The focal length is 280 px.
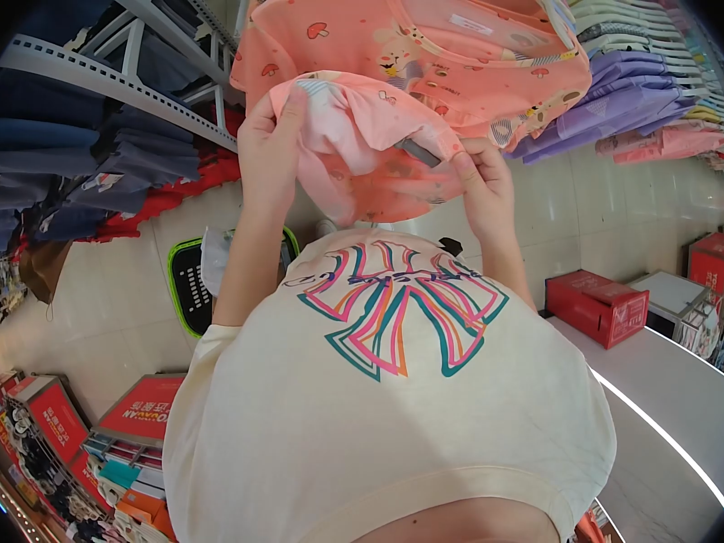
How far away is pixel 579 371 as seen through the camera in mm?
166

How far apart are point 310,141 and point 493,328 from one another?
0.708ft

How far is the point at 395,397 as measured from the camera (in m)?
0.152

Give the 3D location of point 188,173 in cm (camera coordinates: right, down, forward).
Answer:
(-48.0, -27.9, 63.0)

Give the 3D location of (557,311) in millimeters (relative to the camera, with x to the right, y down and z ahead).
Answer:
(1101, 215, 1268)

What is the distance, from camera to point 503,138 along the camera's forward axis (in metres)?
0.383

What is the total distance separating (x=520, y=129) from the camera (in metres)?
0.358

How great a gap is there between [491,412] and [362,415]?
0.271 ft

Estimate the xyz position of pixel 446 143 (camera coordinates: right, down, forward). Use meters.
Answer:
(0.075, -0.115, 0.222)

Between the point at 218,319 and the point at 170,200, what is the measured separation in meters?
1.042

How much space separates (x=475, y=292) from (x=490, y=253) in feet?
0.348

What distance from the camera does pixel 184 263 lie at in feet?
3.041

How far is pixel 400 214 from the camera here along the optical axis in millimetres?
528

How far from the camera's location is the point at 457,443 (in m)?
0.131

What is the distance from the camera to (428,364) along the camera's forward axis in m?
0.169

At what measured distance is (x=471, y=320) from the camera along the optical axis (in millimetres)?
190

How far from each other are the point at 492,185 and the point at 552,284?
146.4 centimetres
